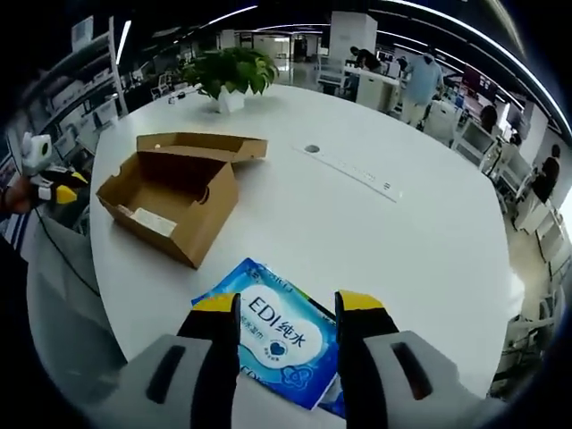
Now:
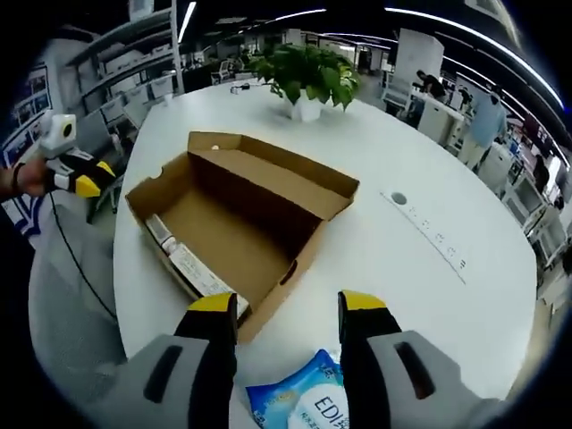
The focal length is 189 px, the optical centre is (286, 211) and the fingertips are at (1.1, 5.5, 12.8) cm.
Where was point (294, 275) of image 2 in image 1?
[214, 203]
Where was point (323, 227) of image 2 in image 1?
[237, 176]
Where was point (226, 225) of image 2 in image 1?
[173, 198]
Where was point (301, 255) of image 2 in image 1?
[211, 183]
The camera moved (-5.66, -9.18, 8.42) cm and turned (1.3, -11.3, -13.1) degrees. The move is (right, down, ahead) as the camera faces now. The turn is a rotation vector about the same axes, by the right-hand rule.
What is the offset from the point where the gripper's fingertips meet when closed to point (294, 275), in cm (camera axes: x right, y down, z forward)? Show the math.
Match in image 1: (214, 203)
Lens distortion: small
Without the rotation = (214, 203) rotated by (-1.3, 11.3, 13.1) degrees = (257, 196)
Disparity in y = 196 - 275 = -79 px
Pixels from centre = 196 - 211 = -15 px
Depth = (focal length * move down - pixels from centre * move ahead) / disparity = (189 * (-9.18) - (-15) * 8.42) / (-79) = (-1735.02 - (-126.3)) / (-79) = -1608.72 / (-79) = 20.4 cm
Right of the camera ~ 0.9 cm
Down from the camera ~ 7.2 cm
From the fingertips = (right, down, depth) - fingertips = (0.9, 7.2, 20.4) - (1.1, 5.5, 12.8) = (-0.2, 1.7, 7.6) cm
Would closing now pinch that exact spot? no
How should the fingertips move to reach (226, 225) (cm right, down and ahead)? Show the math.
Match in image 1: (173, 198)
Lens distortion: too large to triangulate
Depth by eye ~ 30.7 cm
Right of the camera ~ -10.2 cm
Down from the camera ~ 2.4 cm
From the fingertips = (right, down, depth) - fingertips = (-10.2, 2.4, 30.7) - (1.1, 5.5, 12.8) = (-11.3, -3.1, 17.9) cm
Would closing now pinch that exact spot? no
